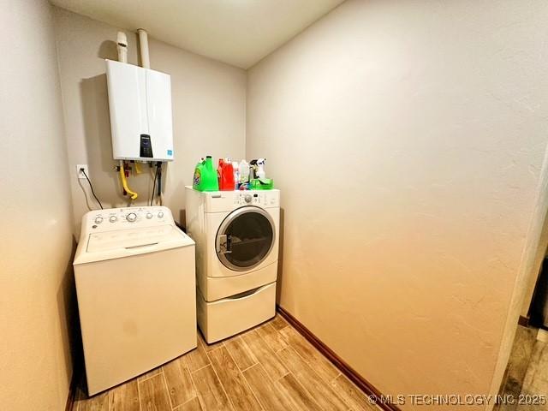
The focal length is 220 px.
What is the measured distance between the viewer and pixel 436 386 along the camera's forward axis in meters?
1.02

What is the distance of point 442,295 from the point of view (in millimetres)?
984

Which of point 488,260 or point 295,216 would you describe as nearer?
point 488,260

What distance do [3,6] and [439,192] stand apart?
5.84 ft

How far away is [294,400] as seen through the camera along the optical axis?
126 cm

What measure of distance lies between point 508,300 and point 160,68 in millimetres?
2536

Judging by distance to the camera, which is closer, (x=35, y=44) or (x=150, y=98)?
(x=35, y=44)

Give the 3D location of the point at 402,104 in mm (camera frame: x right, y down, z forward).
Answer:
(632, -498, 1070)

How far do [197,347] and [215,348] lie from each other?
0.13 m

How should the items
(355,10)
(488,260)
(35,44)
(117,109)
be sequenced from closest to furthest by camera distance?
(488,260) < (35,44) < (355,10) < (117,109)

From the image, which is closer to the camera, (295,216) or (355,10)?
(355,10)

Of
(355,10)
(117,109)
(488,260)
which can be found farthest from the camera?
(117,109)

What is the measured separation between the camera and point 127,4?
1.37 m

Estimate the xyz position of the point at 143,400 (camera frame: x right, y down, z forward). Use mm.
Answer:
(-737, 1099, 1231)

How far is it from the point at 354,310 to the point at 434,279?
0.53m

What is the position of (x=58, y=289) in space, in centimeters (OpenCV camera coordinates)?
(-111, 43, 112)

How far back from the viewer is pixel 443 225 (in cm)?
96

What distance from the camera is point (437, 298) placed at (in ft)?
3.27

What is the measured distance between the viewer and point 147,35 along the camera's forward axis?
5.55 feet

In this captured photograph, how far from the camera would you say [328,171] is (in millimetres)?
1463

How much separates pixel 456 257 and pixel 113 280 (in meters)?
1.68

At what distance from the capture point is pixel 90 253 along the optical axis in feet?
3.84

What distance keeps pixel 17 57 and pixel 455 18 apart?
172cm
